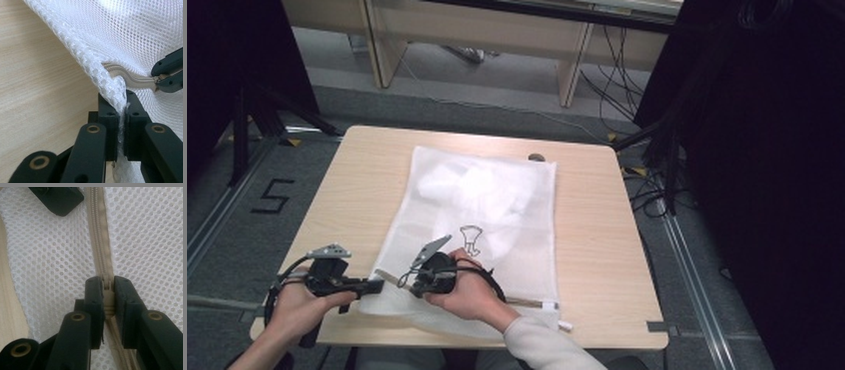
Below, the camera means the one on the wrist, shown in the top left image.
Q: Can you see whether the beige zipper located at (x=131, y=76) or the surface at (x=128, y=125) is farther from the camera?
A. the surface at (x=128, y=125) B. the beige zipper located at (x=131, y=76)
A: B
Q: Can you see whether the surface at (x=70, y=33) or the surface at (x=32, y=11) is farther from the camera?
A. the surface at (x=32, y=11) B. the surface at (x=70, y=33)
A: A
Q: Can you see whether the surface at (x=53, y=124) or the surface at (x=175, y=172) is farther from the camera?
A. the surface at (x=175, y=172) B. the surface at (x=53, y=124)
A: B
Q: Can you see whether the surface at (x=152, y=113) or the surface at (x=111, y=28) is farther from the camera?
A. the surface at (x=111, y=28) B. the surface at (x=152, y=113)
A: A
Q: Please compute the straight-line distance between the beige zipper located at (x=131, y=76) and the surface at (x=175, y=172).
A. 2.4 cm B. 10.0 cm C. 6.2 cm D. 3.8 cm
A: B
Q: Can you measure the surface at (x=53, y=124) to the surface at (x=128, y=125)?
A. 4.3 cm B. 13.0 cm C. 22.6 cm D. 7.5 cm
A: D
